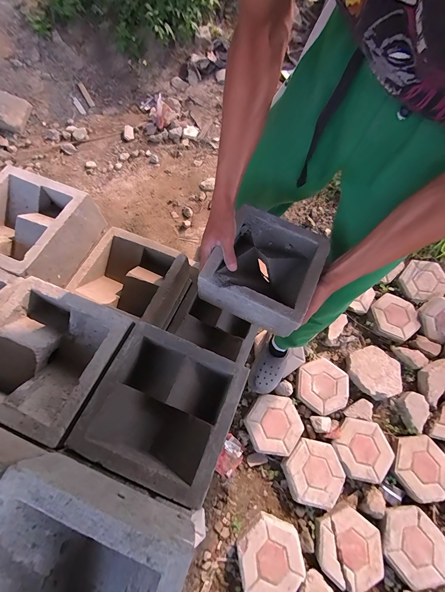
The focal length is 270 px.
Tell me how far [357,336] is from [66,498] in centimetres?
118.0

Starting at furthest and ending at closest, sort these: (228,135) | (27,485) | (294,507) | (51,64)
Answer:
(51,64)
(294,507)
(228,135)
(27,485)

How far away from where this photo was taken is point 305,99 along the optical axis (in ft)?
1.57

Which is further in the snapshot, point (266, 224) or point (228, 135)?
point (266, 224)

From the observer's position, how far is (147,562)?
0.800 feet

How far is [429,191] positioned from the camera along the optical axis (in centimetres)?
37.8

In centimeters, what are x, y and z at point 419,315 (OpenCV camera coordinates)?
(85.7, 8.5, 115.8)

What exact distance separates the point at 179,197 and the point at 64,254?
3.373 feet

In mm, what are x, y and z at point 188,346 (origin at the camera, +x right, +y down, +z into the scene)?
(-56, 83, 431)

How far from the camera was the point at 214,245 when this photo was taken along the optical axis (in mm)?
502

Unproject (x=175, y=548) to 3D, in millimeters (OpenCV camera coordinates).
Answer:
(-45, 240, 252)

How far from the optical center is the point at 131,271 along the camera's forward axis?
58.9 cm

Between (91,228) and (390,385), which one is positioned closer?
(91,228)

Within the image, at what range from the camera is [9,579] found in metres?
0.25

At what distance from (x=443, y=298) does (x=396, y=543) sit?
0.94 meters

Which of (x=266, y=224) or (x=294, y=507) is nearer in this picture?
(x=266, y=224)

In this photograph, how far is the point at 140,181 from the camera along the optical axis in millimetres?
1448

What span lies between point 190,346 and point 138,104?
1.80 meters

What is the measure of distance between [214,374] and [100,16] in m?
2.19

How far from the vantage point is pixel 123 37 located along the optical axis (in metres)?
1.54

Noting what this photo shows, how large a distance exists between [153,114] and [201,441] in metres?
1.82

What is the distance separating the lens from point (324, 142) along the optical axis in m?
0.51

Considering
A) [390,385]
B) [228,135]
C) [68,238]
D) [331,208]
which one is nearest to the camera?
[228,135]
